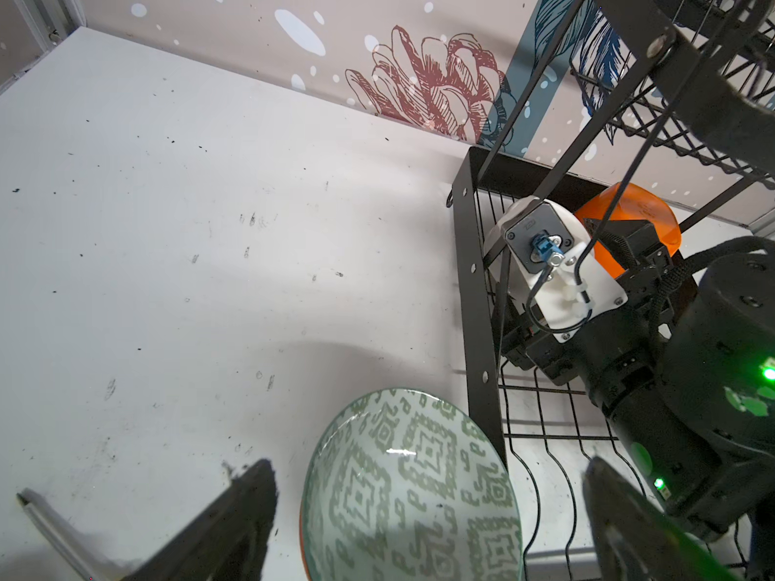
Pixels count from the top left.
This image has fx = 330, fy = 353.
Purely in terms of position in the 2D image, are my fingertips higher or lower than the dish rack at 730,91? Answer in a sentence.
In the 2D image, the fingertips appear lower than the dish rack at 730,91.
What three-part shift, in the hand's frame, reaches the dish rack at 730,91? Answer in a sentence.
I'd say 11.8 cm to the right, 9.3 cm up and 8.1 cm forward.
